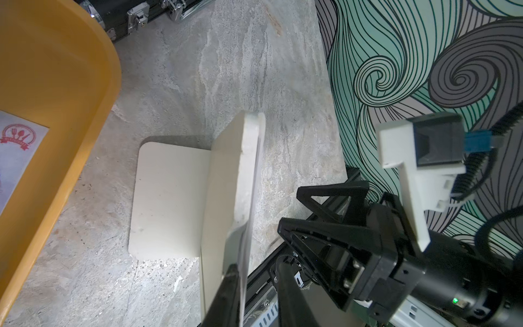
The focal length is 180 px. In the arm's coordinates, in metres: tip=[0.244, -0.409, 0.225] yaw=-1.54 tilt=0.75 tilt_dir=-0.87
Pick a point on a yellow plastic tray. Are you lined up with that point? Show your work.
Yellow plastic tray: pixel (60, 78)
Going straight down, the gripper lands at: (172, 200)
Gap right in the image ≈ -0.109 m
Gap up in the image ≈ 0.136 m
Image right, in the arm's axes = (cos(yaw), sin(yaw)) = (cos(-1.54), sin(-1.54)) = (0.031, -1.000)
Image up, in the arm's axes = (-sin(yaw), cos(yaw)) = (1.000, 0.031)
Move = gap right * image right + gap up * image up = -0.109 * (0.031, -1.000) + 0.136 * (1.000, 0.031) = (0.133, 0.113) m
Target = tip + move = (0.244, -0.409) + (0.133, 0.113) = (0.377, -0.296) m
Length of the move = sqrt(0.133^2 + 0.113^2) = 0.175 m
Lined up (within 0.02 m)? 0.175 >= 0.02, so no
